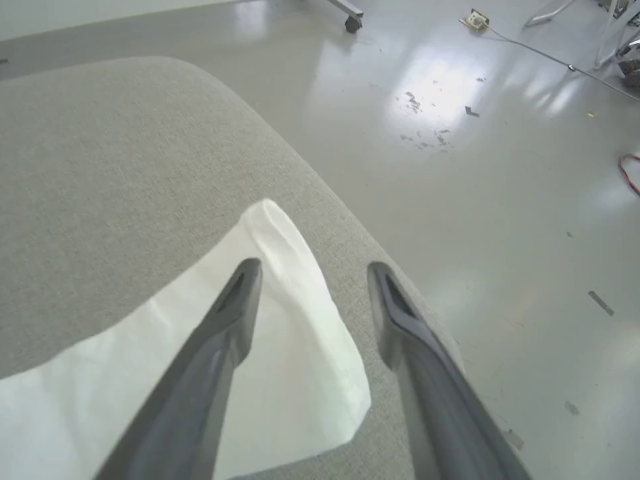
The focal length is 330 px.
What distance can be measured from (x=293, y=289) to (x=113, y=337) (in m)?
0.116

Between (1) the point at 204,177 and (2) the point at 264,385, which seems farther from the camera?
(1) the point at 204,177

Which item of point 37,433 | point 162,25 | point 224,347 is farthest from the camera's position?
point 162,25

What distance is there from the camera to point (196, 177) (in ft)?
0.918

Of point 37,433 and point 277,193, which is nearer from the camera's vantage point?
point 37,433

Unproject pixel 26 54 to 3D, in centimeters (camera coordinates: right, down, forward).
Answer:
(-74.1, -47.0, 75.8)

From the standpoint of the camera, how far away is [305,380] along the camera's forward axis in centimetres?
20.1

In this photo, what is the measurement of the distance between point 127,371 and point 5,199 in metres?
0.162

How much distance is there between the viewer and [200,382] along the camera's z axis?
0.069m

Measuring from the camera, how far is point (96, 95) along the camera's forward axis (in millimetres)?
311

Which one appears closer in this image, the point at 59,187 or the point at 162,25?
the point at 59,187

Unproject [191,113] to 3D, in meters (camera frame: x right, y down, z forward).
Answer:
(-0.131, -0.129, 0.328)

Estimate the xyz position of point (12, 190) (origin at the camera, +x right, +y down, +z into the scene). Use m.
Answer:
(-0.228, -0.037, 0.225)

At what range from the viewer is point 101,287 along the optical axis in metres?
0.204

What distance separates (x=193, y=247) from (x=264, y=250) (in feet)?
0.171

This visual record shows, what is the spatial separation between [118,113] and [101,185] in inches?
3.80

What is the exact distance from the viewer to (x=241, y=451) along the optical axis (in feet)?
0.570

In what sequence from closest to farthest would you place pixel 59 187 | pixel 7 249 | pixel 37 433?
pixel 37 433, pixel 7 249, pixel 59 187

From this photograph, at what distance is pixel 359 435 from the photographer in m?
0.195

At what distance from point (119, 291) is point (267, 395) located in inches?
4.58

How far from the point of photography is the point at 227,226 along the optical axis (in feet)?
0.842

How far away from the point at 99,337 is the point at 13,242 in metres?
0.094

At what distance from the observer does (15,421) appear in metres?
0.154
